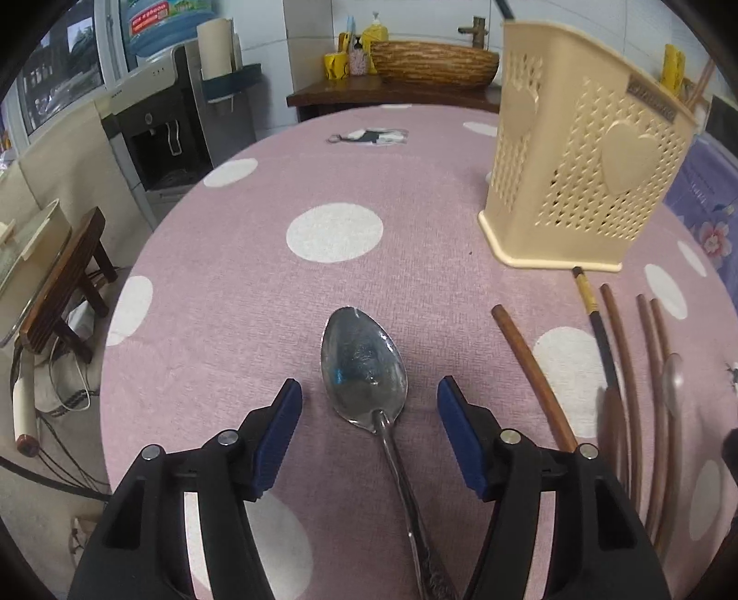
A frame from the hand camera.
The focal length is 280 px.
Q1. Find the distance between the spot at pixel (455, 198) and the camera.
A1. Approx. 225 mm

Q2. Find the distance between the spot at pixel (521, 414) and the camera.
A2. Approx. 117 mm

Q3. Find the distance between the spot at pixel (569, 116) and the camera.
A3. Approx. 85 mm

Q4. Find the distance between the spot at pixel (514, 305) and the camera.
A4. Approx. 156 mm

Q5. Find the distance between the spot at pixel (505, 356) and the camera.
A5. Approx. 137 mm

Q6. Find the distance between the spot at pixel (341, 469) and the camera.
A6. Approx. 108 mm

